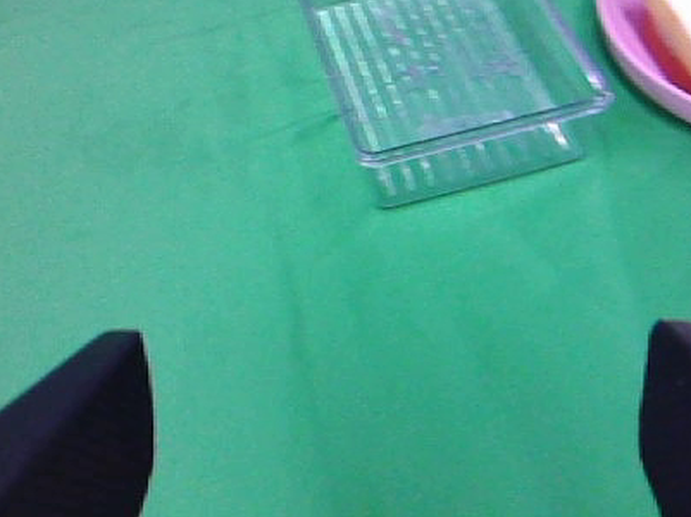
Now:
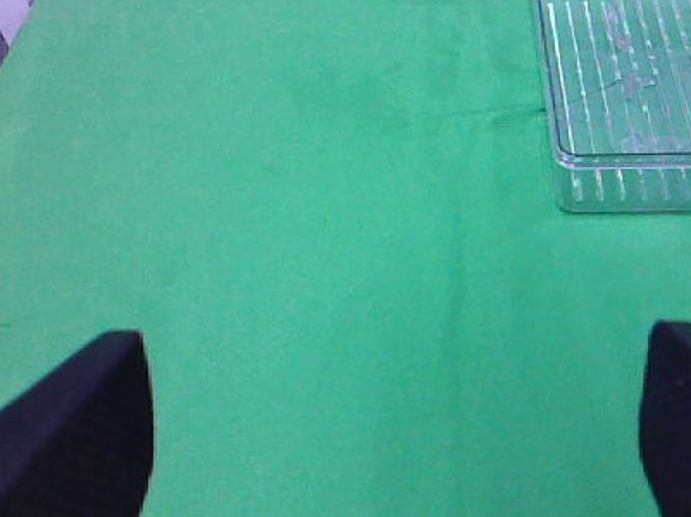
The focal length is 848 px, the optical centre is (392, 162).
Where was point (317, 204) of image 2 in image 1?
[133, 261]
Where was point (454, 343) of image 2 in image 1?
[303, 363]
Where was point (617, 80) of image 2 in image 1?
[402, 72]
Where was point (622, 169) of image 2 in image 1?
[425, 156]
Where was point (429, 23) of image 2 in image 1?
[209, 53]
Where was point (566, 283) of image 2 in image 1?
[396, 276]
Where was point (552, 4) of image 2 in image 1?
[323, 12]
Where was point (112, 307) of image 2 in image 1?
out of view
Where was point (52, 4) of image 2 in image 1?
out of view
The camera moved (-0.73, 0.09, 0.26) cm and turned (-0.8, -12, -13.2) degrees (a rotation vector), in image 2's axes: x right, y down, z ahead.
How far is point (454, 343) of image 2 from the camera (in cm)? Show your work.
Match in image 1: (303, 363)
Lens distortion: small
With the camera's turn undone = (303, 363) rotated by (0.8, 12, 13.2) degrees = (438, 344)
Shift in x = 438 - 454 = -16 px
Pixels from centre = 438 - 392 = 46 px
Depth = (focal length * move right - pixels from centre * move ahead) / shift = (848 * (-0.73) - 46 * 0.26) / (-16) = (-619.04 - 11.96) / (-16) = -631 / (-16) = 39.4 cm
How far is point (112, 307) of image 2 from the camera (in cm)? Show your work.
Match in image 1: out of view, so can't triangulate
Estimated depth: about 41.4 cm
